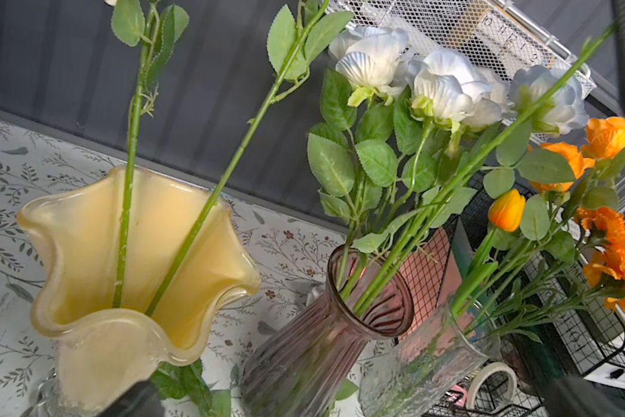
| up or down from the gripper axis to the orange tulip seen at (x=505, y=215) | down |
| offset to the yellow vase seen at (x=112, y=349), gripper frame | 14.7 centimetres left / 11.5 centimetres down / 11.2 centimetres forward |
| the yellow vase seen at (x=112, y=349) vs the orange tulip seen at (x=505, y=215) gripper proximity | the yellow vase |
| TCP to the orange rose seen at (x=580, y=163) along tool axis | 34.5 centimetres |
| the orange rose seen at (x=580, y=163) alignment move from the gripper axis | 25.8 centimetres right / 10.9 centimetres down |
